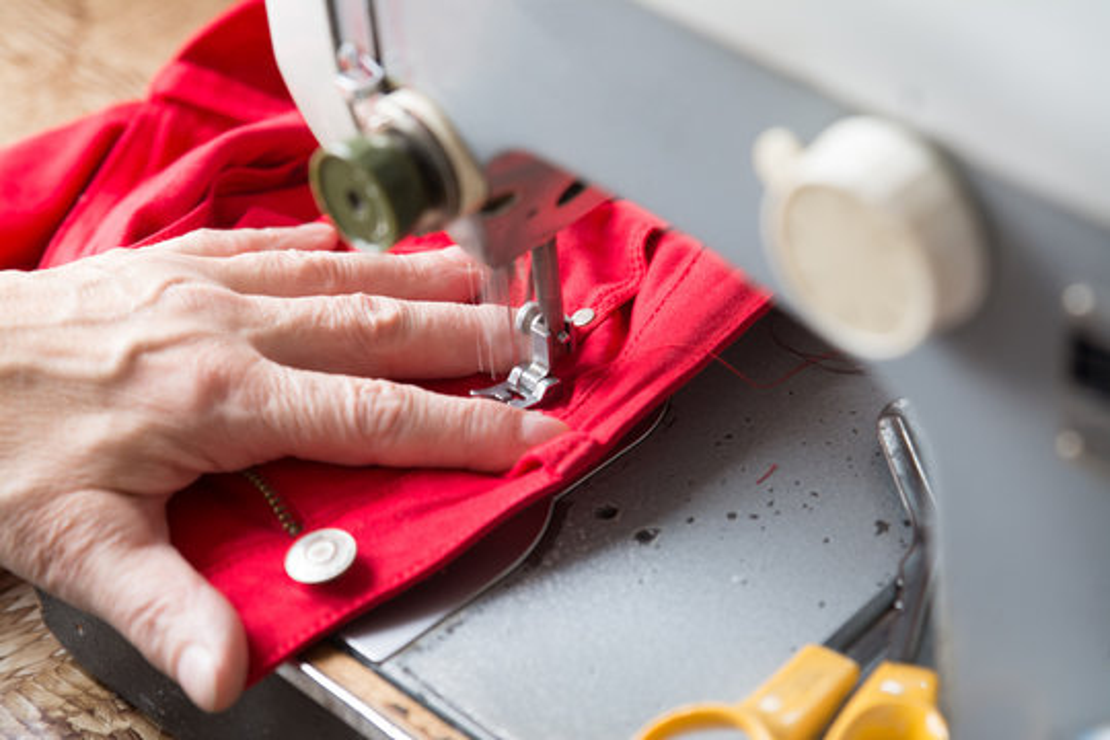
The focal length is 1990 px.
1. Which of the two, the spot at 576,535 or the white knob, is further from the camera? Reply in plain English.
the spot at 576,535
2. Tell me how far into the scene the spot at 1090,634 sits, measured from the camera. Reply in plain English.
The spot at 1090,634 sits about 38.3 cm away.
3. Compare the spot at 103,325 with the spot at 1059,68: which one is closer to the camera? Reply in plain English.
Looks like the spot at 1059,68.
4. For the log: distance between the spot at 576,535 and the white knob at 870,235? Reply in plain English.
Straight line: 16.5 cm.
